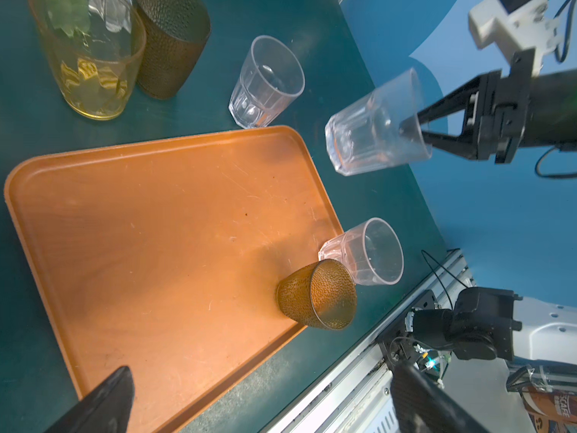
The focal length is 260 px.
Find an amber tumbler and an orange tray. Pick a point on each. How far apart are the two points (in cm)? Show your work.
Amber tumbler: pixel (317, 293), depth: about 28.2 cm
Orange tray: pixel (164, 231), depth: about 28.4 cm
Offset across the image: about 18.0 cm
Depth offset = 28.4 - 28.2 = 0.2 cm
Total distance = sqrt(offset across the image^2 + depth offset^2) = sqrt(18.0^2 + 0.2^2) = 18.0 cm
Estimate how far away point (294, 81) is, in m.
0.35
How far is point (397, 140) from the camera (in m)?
0.25
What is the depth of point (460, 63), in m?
0.55
